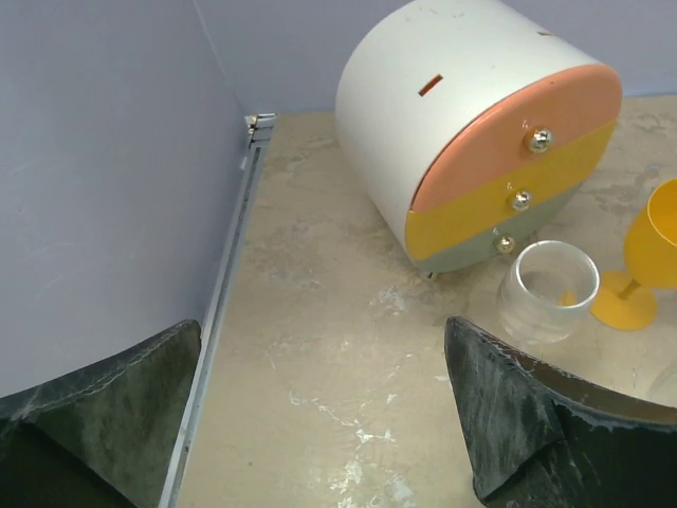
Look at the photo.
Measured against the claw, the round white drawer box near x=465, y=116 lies right.
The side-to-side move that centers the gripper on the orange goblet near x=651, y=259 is 27.0 cm right.
